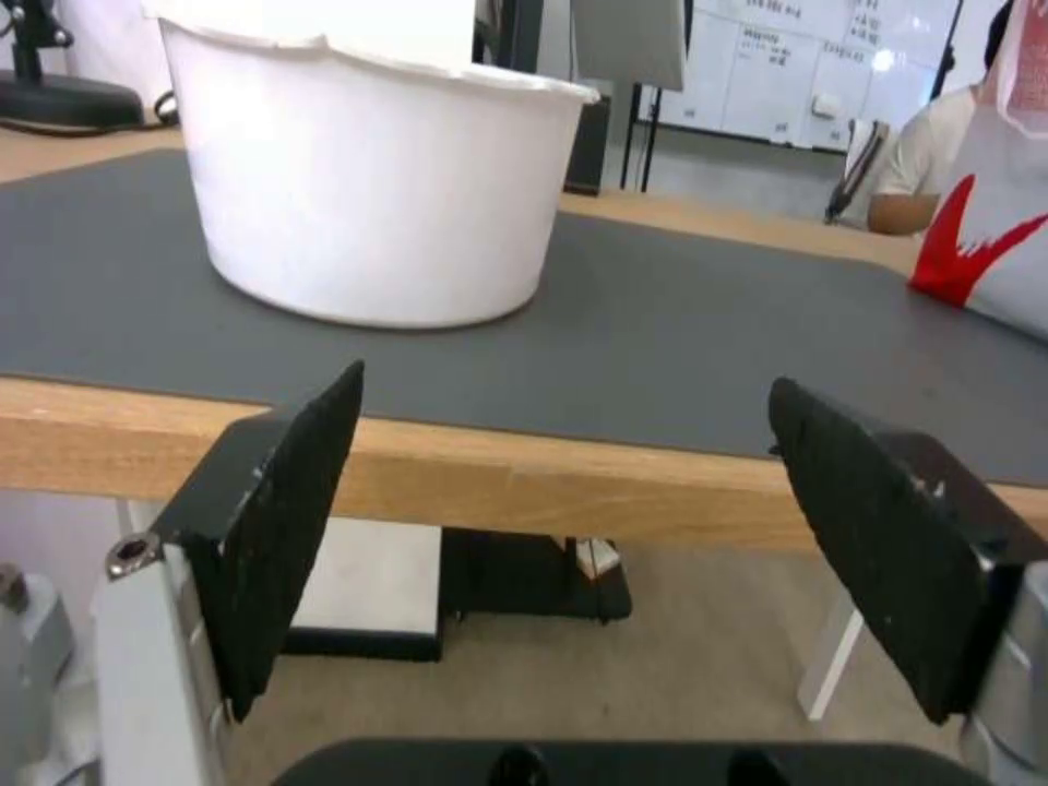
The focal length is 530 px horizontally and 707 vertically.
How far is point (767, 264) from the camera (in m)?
0.525
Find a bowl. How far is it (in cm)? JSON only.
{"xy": [372, 186], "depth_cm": 22.8}
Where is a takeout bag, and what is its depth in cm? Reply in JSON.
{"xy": [999, 251], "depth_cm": 45.0}
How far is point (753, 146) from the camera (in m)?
3.062
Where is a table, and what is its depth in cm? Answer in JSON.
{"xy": [524, 481], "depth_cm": 20.4}
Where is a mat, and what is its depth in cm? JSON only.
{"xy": [677, 338], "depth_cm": 31.9}
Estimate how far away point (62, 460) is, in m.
0.194
